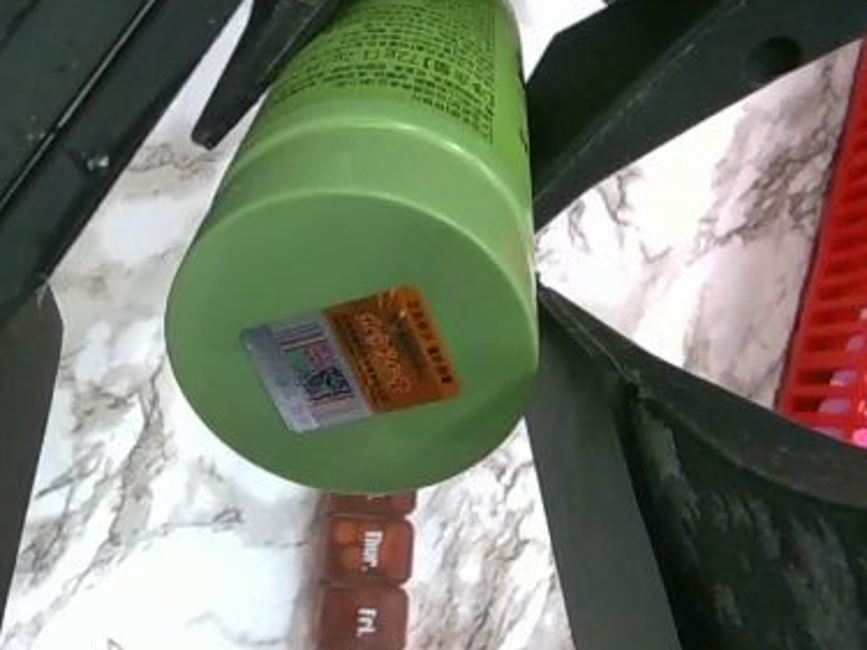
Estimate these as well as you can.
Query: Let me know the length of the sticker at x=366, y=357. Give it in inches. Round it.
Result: 1 inch
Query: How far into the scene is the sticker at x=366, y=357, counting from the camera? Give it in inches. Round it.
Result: 5 inches
